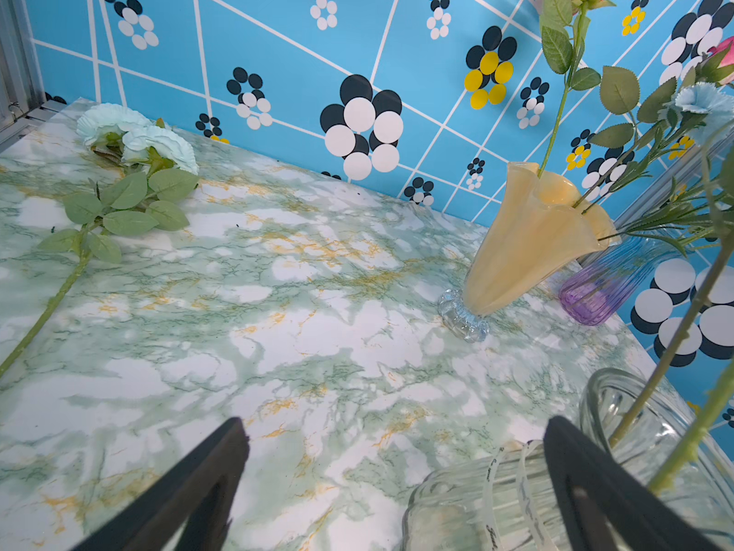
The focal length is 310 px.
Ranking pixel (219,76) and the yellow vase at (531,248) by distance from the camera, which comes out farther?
pixel (219,76)

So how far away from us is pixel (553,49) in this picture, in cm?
~38.1 centimetres

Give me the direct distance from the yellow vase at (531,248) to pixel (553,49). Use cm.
~26.6 centimetres

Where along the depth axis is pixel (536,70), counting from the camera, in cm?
~51.5 centimetres

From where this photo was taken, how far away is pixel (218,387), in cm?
~29.6 centimetres

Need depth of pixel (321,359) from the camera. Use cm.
~35.3 centimetres

